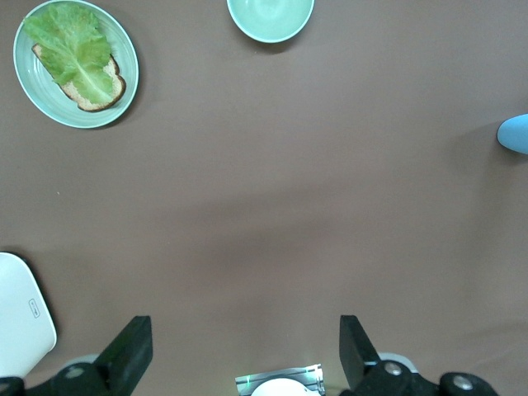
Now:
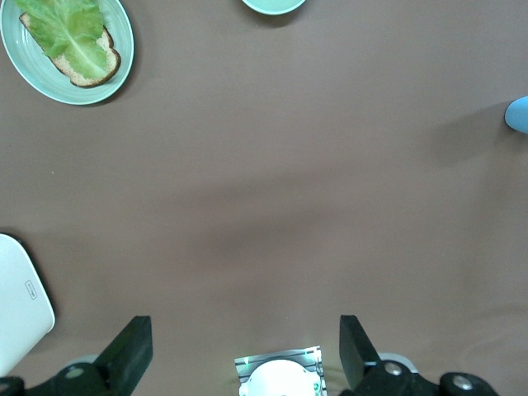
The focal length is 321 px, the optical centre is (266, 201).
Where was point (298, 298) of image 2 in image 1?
[298, 315]
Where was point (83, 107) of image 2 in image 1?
[89, 130]
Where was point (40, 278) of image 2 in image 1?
[44, 296]
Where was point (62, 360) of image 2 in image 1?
hidden
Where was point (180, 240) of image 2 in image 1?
[181, 258]
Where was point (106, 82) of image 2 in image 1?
[112, 106]
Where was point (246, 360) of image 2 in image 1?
[247, 378]
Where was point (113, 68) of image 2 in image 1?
[118, 94]
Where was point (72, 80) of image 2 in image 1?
[79, 105]
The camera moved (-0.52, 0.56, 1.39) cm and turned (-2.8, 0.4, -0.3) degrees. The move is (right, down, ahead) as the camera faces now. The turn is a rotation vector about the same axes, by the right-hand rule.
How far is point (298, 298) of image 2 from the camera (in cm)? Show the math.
Match in image 1: (298, 315)
Lens distortion: small
Without the rotation = (298, 315) rotated by (2.8, -0.4, 0.3) degrees = (295, 298)
Shift in x = 295 - 298 = -3 px, too small to triangulate
Estimated depth ≈ 67.5 cm
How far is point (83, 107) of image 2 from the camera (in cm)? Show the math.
Match in image 1: (89, 130)
Lens distortion: small
Without the rotation = (89, 130) rotated by (2.8, -0.4, 0.3) degrees = (84, 112)
Shift in y = 112 - 107 = 5 px, too small to triangulate
Estimated depth ≈ 55.0 cm
